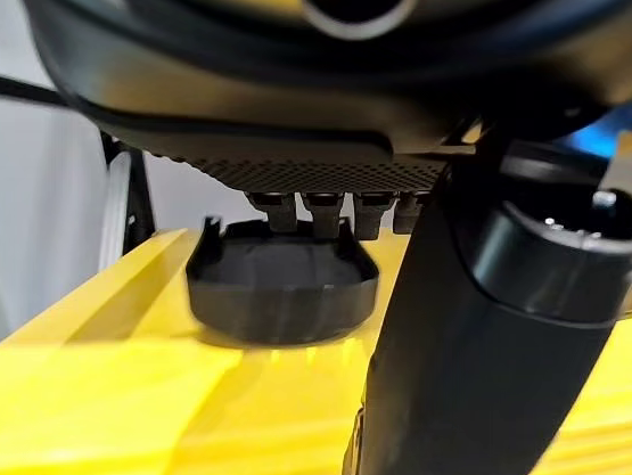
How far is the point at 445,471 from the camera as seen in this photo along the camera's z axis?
58 mm

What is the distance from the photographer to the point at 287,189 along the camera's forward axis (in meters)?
0.106

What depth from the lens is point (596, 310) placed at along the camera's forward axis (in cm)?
4.1

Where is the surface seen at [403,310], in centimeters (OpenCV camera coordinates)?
(1.7, 1.4, 6.4)

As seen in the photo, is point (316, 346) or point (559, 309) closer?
point (559, 309)

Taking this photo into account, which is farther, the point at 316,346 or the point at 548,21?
the point at 316,346

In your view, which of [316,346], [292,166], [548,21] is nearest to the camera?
[548,21]

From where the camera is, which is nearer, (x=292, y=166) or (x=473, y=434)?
(x=473, y=434)

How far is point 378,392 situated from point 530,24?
0.065 meters

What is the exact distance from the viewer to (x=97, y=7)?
44 mm

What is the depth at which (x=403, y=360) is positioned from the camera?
0.198 ft

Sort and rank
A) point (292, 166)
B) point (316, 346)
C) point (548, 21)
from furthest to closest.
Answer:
point (316, 346) > point (292, 166) > point (548, 21)

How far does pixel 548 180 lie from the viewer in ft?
0.152

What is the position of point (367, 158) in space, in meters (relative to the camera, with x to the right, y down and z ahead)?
(0.010, -0.015, 0.066)

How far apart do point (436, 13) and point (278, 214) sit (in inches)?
4.29

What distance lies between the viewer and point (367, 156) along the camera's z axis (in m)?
0.065

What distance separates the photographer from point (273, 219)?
0.483 ft

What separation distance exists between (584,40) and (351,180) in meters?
0.056

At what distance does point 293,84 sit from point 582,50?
35 mm

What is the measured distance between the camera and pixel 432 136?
0.055m

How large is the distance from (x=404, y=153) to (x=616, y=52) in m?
0.031

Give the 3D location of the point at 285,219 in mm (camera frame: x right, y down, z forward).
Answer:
(-12, -7, 147)

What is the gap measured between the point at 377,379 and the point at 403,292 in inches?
0.83
